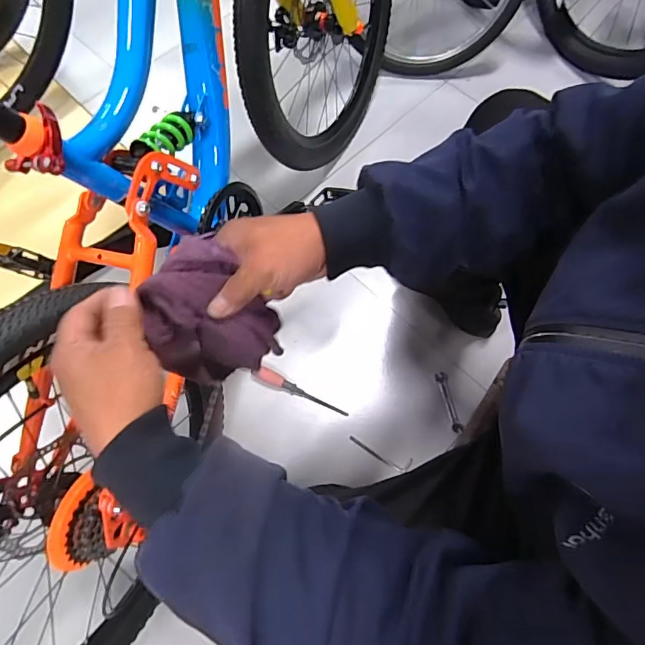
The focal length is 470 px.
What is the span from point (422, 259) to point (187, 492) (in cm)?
27.0

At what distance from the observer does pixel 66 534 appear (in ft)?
1.694

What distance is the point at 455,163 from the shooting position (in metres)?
0.397

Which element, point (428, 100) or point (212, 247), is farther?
point (428, 100)

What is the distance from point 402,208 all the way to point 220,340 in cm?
19.7

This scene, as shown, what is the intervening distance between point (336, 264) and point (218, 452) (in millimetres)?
206

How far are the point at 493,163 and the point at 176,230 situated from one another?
0.414 meters

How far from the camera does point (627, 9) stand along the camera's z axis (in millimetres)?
1185

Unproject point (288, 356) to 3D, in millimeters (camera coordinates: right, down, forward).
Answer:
(-68, 68, 951)

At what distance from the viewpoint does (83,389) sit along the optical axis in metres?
0.320

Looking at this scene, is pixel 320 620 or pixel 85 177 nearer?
pixel 320 620

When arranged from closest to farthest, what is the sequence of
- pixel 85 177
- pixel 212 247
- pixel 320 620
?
pixel 320 620, pixel 212 247, pixel 85 177

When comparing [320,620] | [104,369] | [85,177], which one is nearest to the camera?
[320,620]

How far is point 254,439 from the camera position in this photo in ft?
2.798

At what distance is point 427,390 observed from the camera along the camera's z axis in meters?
0.920

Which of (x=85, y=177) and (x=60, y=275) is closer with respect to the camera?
(x=85, y=177)

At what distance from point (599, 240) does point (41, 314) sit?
1.560 ft

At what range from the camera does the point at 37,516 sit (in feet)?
1.865

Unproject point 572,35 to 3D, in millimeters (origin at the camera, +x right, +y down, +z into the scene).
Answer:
(648, -745, 1225)

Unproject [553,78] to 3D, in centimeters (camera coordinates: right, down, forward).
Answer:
(57.5, -60.9, 117.6)

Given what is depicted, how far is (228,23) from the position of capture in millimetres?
1305

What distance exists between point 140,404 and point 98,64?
1233mm

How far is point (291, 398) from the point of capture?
89.9cm
